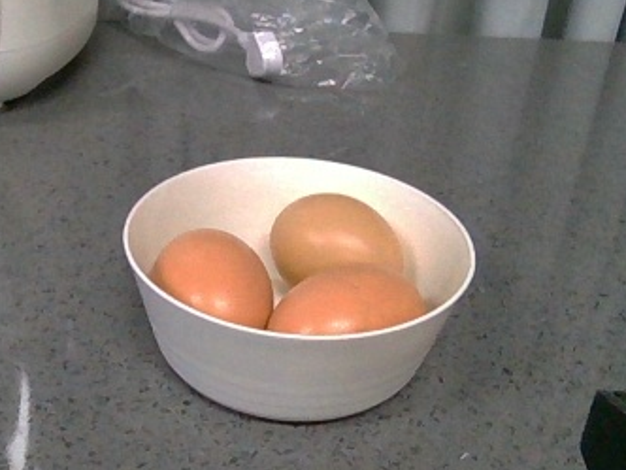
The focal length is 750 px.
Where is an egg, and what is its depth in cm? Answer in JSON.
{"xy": [206, 268], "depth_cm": 25.0}
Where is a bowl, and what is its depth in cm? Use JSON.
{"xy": [264, 374], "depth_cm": 22.6}
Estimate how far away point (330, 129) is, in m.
0.470
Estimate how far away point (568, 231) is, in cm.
36.2
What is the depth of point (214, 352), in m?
0.228
